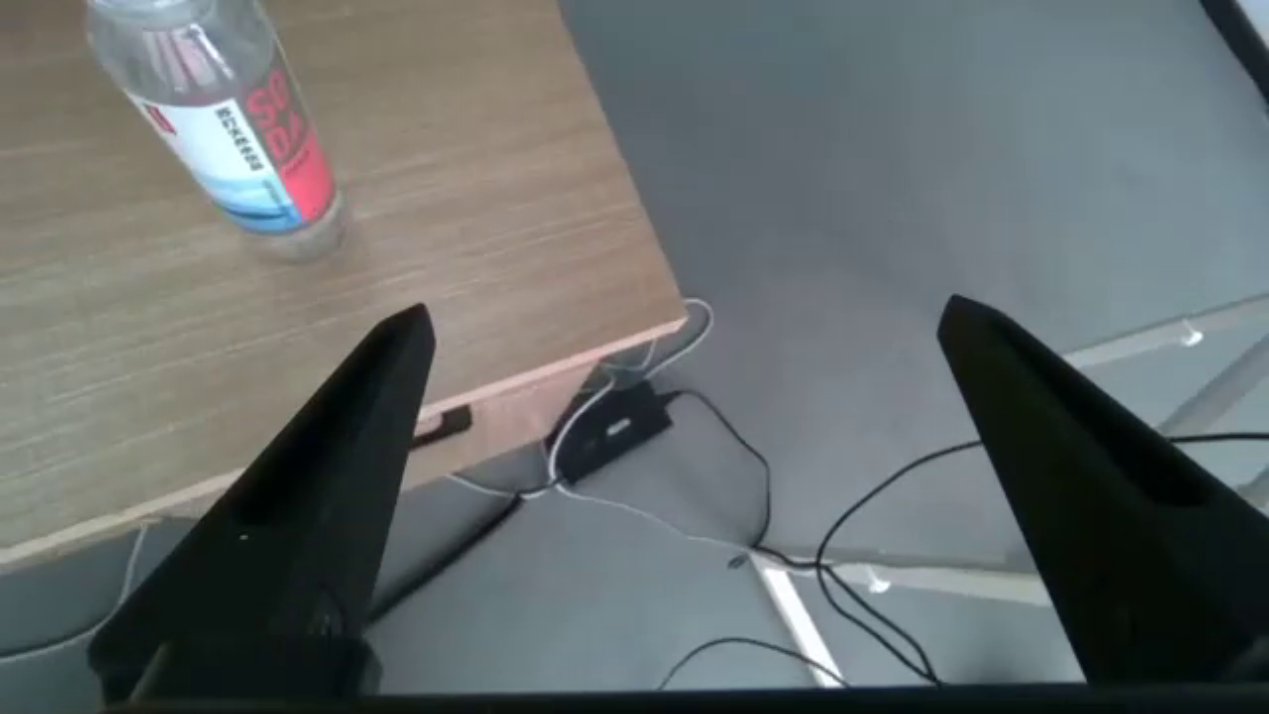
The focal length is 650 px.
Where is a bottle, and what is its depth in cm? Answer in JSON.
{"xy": [187, 52], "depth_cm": 20.7}
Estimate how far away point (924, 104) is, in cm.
150.2
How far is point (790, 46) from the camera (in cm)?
145.6
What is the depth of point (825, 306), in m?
1.318
